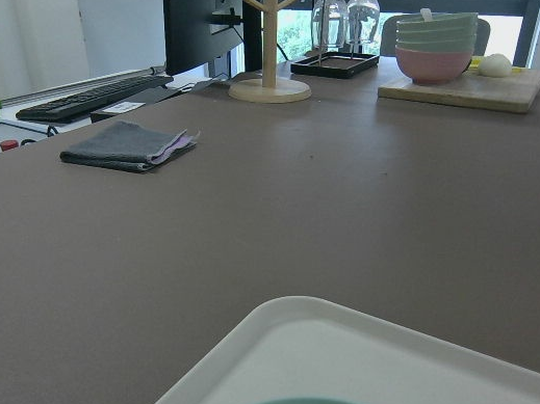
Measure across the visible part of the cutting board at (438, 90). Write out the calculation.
Actual size ≈ 26.0 cm
Edge pixels: (378, 90), (537, 90)
Size in pixels = 537 − 378 = 159 px
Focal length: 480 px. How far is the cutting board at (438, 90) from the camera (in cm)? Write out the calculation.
Depth = focal length × actual size ÷ size in pixels = 480 × 26.0 ÷ 159 = 78.5 cm
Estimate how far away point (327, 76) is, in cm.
99.9
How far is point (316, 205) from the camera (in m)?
0.46
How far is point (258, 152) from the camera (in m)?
0.59
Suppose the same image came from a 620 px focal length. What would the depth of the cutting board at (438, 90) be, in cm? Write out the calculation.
Depth = focal length × actual size ÷ size in pixels = 620 × 26.0 ÷ 159 = 101.4 cm
